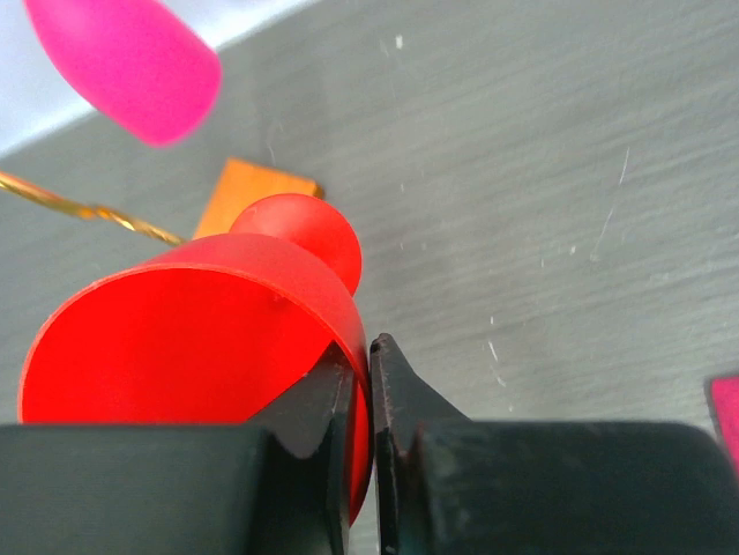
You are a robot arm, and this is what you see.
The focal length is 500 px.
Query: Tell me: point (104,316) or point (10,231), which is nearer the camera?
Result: point (104,316)
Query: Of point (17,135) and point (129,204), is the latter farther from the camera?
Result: No.
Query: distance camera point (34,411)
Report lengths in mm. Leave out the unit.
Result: 113
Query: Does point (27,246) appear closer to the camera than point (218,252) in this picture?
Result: No.
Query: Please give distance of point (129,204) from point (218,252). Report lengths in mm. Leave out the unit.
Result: 572
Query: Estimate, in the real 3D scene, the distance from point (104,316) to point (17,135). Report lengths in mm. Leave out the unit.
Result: 781
